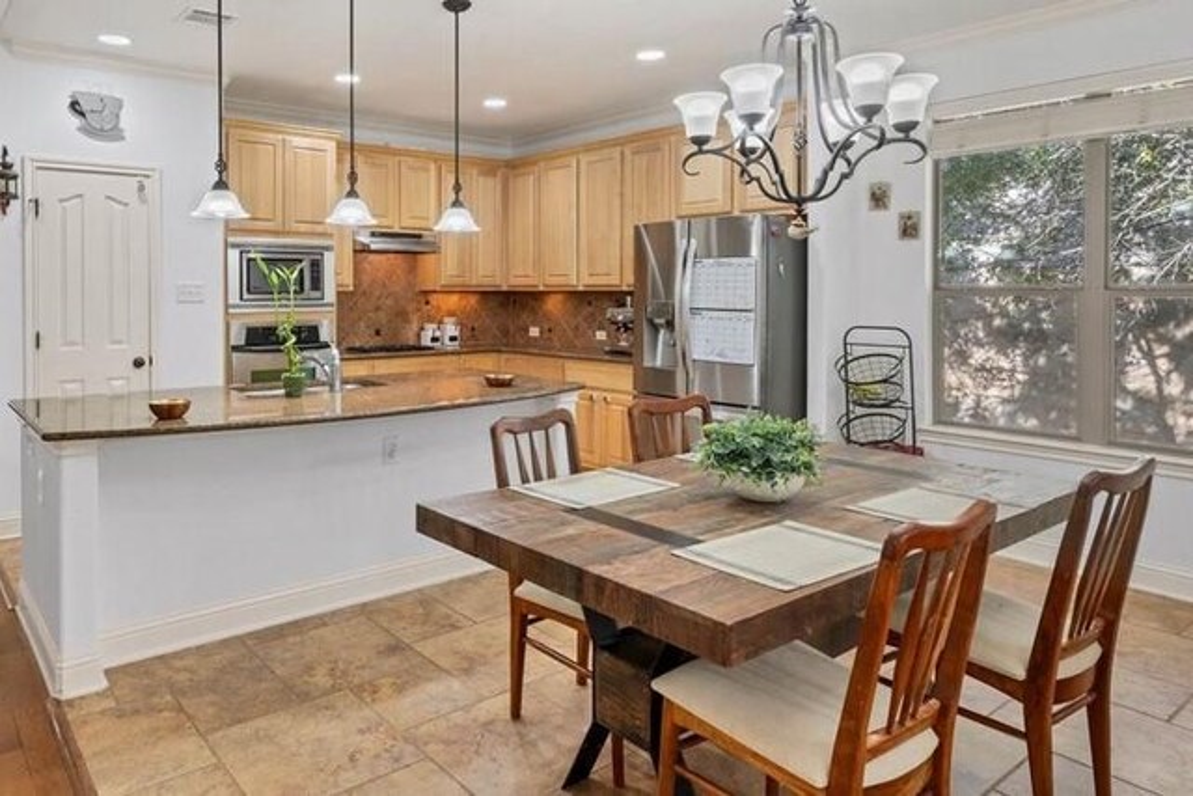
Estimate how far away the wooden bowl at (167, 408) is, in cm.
300.4
